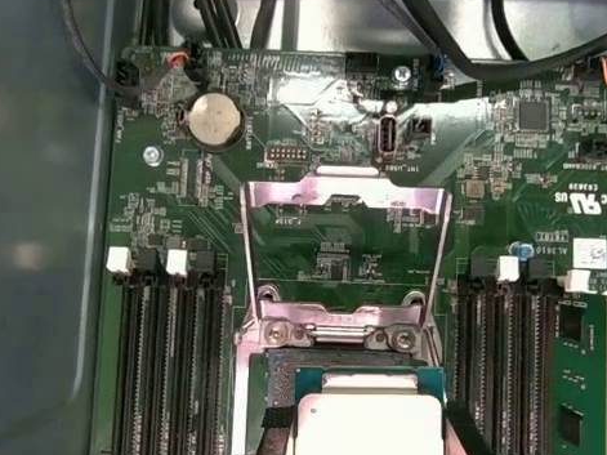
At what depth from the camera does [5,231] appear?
0.14m

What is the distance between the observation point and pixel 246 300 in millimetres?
193

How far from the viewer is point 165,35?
218 millimetres

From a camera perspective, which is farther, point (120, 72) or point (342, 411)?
point (120, 72)

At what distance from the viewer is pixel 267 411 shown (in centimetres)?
14.8

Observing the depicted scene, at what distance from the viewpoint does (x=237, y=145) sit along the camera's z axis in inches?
7.81

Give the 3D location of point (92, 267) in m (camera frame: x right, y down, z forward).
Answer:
(-0.077, 0.014, 0.192)

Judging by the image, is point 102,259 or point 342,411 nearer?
point 342,411

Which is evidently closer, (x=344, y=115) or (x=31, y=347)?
(x=31, y=347)

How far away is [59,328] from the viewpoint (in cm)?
17.5

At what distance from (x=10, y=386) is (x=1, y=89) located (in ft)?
0.27

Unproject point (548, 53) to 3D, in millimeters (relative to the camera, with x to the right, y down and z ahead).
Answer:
(103, -73, 206)

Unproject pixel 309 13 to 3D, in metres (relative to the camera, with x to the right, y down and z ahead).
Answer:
(0.003, -0.091, 0.215)

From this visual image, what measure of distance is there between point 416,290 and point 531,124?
0.08m

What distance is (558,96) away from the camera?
19.2 centimetres

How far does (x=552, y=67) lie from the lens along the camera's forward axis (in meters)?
0.18

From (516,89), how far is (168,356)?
0.547ft

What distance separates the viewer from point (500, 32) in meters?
0.20

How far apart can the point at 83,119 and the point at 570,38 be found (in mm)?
196

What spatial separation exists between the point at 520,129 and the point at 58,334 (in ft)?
0.59

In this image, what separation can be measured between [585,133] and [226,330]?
0.515 ft
